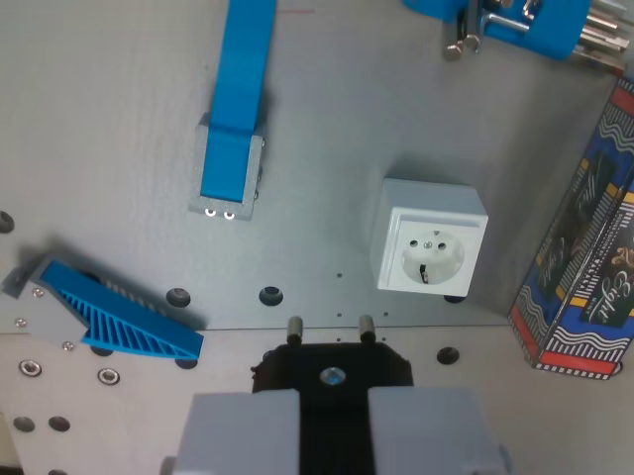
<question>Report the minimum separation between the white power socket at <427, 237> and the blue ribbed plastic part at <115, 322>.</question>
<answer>5.6in</answer>
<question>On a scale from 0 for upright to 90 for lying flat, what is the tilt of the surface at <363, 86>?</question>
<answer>90°</answer>
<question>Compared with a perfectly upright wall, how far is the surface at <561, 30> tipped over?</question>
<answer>83°</answer>
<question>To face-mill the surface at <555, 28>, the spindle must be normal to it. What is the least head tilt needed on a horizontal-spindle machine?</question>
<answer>83°</answer>
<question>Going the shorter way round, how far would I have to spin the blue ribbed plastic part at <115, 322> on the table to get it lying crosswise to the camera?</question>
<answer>35°</answer>
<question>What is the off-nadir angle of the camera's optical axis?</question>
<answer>29°</answer>
